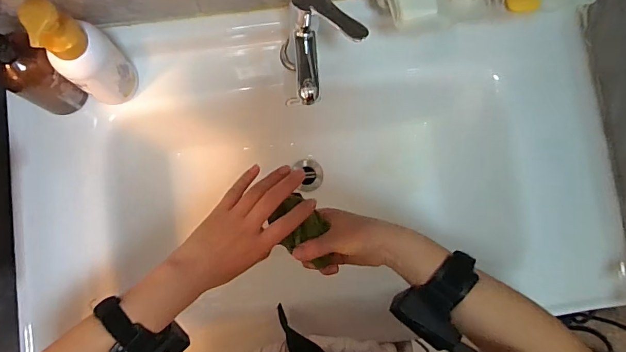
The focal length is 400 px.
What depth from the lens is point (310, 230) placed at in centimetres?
44.8

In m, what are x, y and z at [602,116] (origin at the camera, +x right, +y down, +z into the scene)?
(0.440, -0.091, 0.669)

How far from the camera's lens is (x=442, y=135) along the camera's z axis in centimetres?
73.6

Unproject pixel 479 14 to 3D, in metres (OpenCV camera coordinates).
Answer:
(0.203, -0.200, 0.531)

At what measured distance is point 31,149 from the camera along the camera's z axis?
0.579 meters

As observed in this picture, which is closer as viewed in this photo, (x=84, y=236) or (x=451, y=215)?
(x=84, y=236)

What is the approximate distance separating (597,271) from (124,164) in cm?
73.1

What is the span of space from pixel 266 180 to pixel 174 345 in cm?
20.0

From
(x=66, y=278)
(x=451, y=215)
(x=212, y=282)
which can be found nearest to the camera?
(x=212, y=282)

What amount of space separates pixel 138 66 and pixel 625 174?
2.437 feet

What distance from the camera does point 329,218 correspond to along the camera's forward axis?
0.467m

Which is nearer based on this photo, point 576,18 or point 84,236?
point 84,236

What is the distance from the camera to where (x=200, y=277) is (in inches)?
15.67

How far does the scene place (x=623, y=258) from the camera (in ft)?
2.063

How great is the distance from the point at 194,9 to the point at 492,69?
45.8 centimetres

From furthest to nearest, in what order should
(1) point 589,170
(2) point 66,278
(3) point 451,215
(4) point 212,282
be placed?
(3) point 451,215 → (1) point 589,170 → (2) point 66,278 → (4) point 212,282

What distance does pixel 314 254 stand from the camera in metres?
0.439

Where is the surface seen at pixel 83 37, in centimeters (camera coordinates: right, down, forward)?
(-27.2, -16.4, 46.1)

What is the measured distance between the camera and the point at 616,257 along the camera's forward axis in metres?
0.624

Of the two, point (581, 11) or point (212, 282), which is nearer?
point (212, 282)

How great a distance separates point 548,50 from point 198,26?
52.1cm

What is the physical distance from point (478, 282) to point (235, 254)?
0.820 feet

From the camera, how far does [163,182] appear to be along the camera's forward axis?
699 mm
